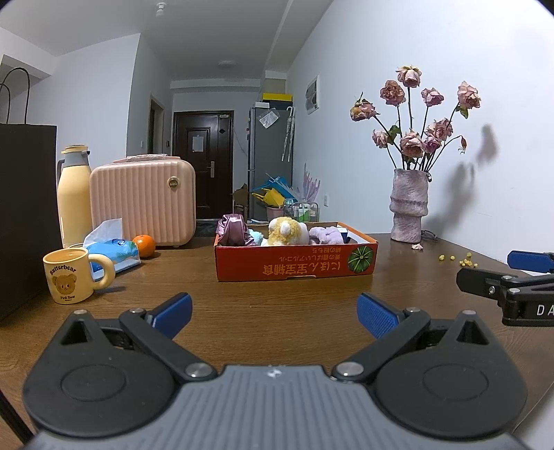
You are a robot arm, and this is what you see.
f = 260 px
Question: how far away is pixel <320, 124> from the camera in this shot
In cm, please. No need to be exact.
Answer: The camera is 223 cm from pixel <320, 124>.

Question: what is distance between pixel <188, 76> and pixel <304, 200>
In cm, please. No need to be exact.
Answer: About 334 cm apart.

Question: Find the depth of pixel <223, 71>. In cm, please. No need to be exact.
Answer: Depth: 382 cm.

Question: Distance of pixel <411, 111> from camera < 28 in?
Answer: No

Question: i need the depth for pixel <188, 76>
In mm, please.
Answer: It's roughly 3913 mm from the lens.

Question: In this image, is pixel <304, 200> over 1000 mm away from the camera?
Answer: Yes

